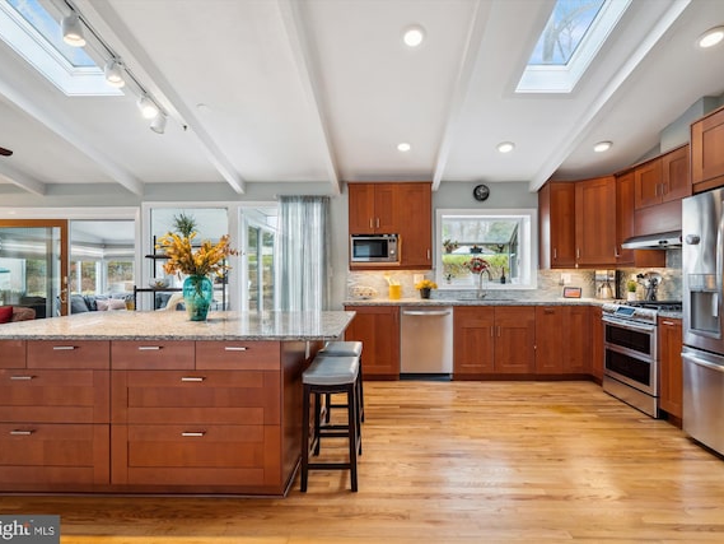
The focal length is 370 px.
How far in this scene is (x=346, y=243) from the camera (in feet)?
15.9

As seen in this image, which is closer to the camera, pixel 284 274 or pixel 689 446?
pixel 689 446

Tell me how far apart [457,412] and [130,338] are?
99.9 inches

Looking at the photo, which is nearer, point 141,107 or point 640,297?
point 141,107

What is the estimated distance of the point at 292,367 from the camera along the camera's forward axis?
209cm

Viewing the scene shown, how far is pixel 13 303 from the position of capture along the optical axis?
5123mm

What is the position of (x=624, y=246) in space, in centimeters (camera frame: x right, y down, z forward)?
(277, -27, 373)

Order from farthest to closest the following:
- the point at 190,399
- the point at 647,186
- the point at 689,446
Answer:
the point at 647,186, the point at 689,446, the point at 190,399

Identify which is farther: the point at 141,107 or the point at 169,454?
the point at 141,107

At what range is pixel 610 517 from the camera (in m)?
1.76

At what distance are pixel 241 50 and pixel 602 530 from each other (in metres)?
3.68

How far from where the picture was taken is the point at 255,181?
191 inches

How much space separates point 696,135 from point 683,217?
591mm

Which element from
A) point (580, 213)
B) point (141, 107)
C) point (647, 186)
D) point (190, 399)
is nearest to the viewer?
point (190, 399)

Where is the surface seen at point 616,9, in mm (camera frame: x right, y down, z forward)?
(1750, -1801, 2428)

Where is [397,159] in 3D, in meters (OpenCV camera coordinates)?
(0.43, -1.32, 4.30)

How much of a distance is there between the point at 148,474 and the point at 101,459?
262 mm

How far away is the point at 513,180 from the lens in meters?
4.68

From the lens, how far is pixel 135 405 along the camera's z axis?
1.97 m

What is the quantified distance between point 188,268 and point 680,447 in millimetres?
3565

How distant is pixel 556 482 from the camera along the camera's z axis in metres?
2.06

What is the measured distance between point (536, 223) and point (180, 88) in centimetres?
422

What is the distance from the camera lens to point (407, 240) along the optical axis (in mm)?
4555
